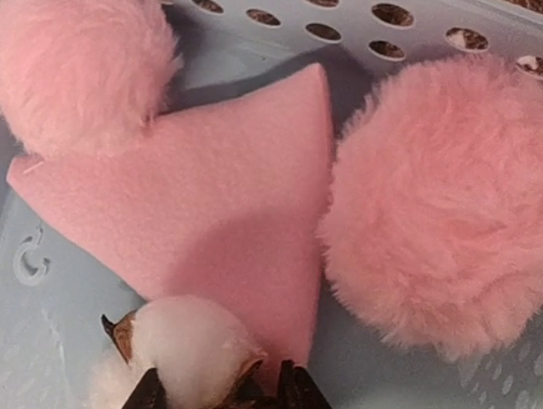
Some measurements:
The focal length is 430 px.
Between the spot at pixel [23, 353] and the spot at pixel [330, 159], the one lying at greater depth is the spot at pixel [23, 353].
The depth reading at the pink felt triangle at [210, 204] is 10 centimeters.
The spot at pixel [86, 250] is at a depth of 12 centimeters.
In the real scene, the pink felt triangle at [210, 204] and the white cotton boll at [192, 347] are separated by 4 centimeters, point to point.
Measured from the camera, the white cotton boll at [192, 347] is 9 centimeters away.
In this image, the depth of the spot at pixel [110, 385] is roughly 11 centimeters.
